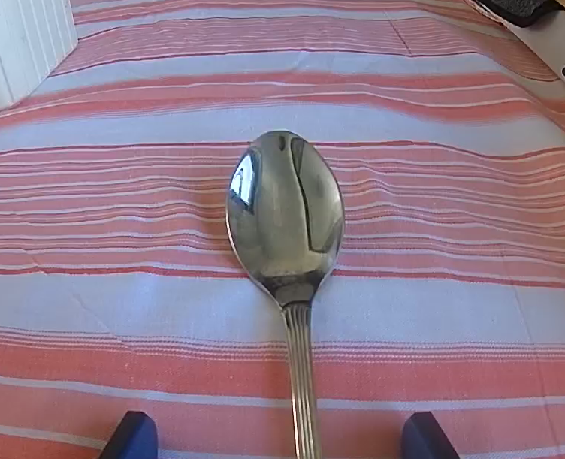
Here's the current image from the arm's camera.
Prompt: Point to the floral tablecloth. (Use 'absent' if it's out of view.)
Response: absent

